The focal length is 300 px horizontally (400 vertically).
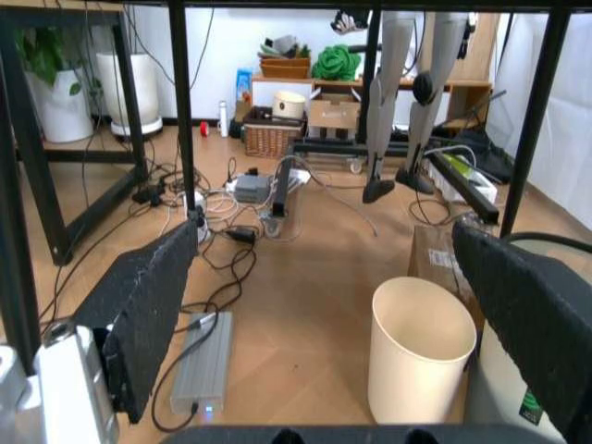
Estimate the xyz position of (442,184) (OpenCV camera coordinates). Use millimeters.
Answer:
(876, -171, 1744)

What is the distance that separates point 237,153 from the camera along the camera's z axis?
88.98 inches

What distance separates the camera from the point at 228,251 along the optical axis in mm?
1311

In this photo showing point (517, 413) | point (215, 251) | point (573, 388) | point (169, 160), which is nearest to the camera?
point (573, 388)

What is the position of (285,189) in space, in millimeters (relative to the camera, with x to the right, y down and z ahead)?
(-37, -121, 1407)

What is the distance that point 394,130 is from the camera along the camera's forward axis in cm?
200.3

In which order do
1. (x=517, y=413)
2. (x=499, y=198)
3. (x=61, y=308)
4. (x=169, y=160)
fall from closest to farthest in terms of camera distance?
(x=517, y=413) → (x=61, y=308) → (x=499, y=198) → (x=169, y=160)

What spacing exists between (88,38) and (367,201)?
2.400 m

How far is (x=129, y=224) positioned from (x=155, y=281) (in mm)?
1574

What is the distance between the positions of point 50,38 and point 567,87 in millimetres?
3270

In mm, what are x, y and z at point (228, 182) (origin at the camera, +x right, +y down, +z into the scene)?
(-379, -181, 1766)

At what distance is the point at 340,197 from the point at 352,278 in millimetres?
600

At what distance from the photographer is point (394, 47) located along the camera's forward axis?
1.042m

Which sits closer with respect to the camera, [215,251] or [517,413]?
[517,413]

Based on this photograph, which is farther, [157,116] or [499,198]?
[157,116]

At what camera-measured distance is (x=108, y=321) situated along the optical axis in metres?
0.070

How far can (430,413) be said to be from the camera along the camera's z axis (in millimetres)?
631

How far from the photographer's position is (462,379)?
33.97 inches

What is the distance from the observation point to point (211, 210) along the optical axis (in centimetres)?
158.1

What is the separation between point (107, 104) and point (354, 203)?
77.32 inches

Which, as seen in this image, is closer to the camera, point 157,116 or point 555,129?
point 555,129

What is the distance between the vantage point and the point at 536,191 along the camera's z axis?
1.788m

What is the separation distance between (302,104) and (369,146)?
997 mm
